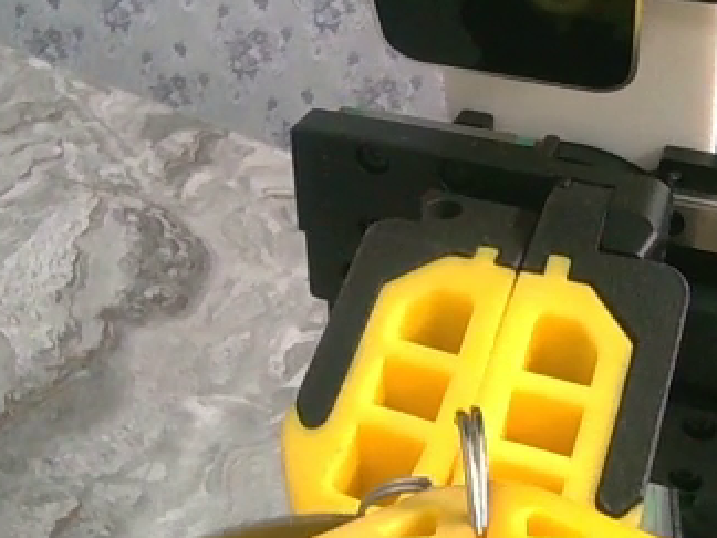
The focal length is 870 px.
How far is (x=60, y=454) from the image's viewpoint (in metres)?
0.407

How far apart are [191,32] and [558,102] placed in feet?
2.117

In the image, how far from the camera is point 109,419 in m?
0.430

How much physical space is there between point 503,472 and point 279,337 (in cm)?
39.6

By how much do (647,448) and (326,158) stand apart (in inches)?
3.04

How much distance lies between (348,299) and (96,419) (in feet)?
1.055

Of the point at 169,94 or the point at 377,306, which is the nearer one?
the point at 377,306

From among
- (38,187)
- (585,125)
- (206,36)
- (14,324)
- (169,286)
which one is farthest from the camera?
(206,36)

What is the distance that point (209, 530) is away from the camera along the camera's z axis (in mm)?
394

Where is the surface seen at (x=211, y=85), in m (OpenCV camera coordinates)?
(-0.126, -0.160, 0.766)

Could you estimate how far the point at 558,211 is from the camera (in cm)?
13.9

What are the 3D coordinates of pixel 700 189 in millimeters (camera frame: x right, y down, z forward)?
(61, -14, 149)

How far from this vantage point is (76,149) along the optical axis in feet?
1.996

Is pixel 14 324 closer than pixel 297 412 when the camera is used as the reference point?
No

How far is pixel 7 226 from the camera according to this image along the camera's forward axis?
0.524 metres

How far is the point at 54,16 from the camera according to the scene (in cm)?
77.1

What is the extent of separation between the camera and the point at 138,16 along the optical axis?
75.2 centimetres
